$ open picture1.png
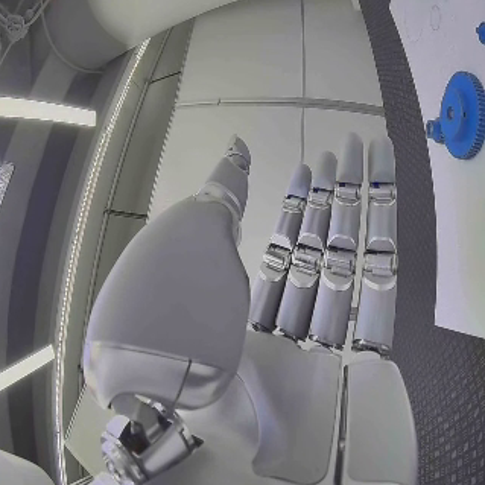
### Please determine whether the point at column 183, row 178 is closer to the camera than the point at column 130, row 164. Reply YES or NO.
YES

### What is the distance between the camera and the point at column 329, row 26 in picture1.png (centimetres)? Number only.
83.9

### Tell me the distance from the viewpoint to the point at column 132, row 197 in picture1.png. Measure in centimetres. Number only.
147.5

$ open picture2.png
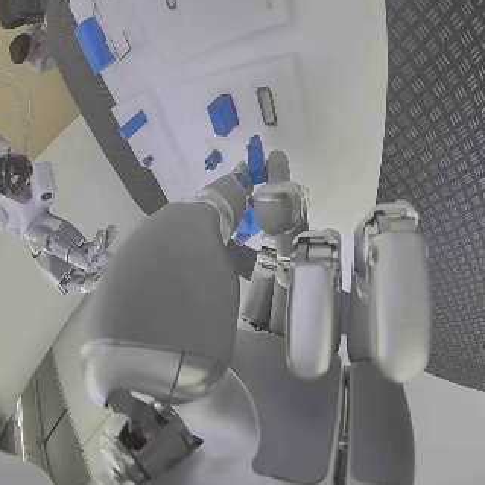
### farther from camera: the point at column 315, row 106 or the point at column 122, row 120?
point at column 122, row 120

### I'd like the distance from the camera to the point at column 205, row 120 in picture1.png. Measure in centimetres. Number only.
101.6

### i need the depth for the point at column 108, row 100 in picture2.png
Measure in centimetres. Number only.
28.7

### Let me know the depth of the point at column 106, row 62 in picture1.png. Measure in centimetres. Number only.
127.9

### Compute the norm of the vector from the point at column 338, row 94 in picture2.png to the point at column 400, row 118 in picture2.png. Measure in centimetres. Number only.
3.9

